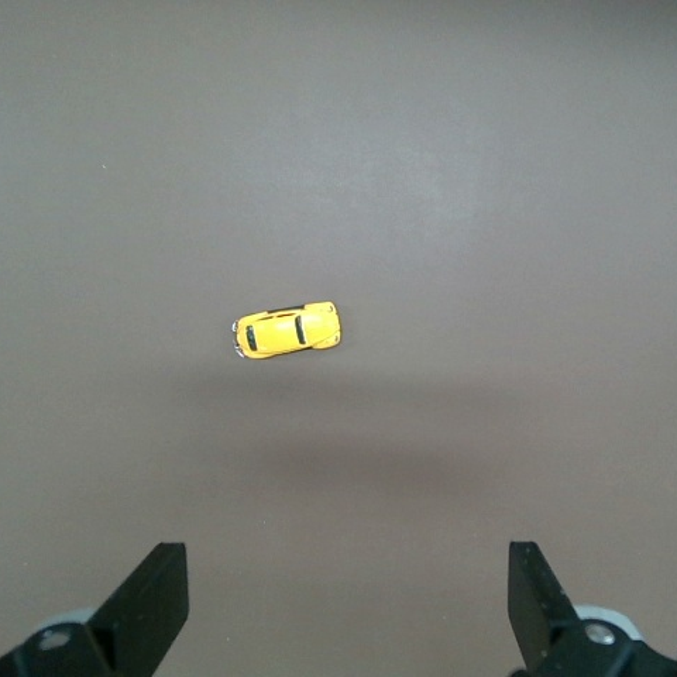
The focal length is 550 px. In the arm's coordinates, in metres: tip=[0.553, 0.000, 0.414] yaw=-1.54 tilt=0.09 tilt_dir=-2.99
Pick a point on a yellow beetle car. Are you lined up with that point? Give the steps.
Yellow beetle car: pixel (264, 334)
Where the gripper would land: (369, 334)
Error right in the picture: about -0.103 m
Error up in the picture: about 0.007 m
Picture right, in the arm's axes = (cos(yaw), sin(yaw)) = (cos(-1.54), sin(-1.54)) = (0.031, -1.000)
Picture up, in the arm's axes = (-sin(yaw), cos(yaw)) = (1.000, 0.031)
Move = error right * picture right + error up * picture up = -0.103 * (0.031, -1.000) + 0.007 * (1.000, 0.031) = (0.004, 0.103) m
Target = tip + move = (0.553, 0.000) + (0.004, 0.103) = (0.557, 0.103) m
Distance to move = sqrt(0.004^2 + 0.103^2) = 0.103 m
Lined up (within 0.02 m)? 0.103 >= 0.02, so no
